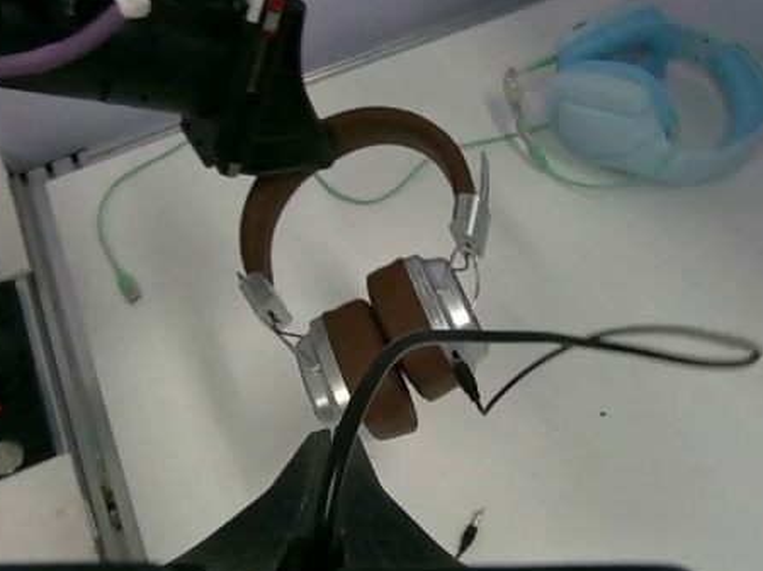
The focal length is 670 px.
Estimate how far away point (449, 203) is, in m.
0.652
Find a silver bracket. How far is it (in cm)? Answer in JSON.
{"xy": [469, 226], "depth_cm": 37.2}
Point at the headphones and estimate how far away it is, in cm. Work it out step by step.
Location: (610, 104)
Endpoints: (555, 55), (755, 145)
Size in the image = sqrt((755 - 555)^2 + (145 - 55)^2) = 219 px
Real size: about 20.1 cm
Depth = focal length * real size / size in the image = 670 * 20.1 / 219 = 61.5 cm
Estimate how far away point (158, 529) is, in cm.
52.6
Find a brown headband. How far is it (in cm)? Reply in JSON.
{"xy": [364, 128], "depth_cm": 40.9}
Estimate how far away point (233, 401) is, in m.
0.573
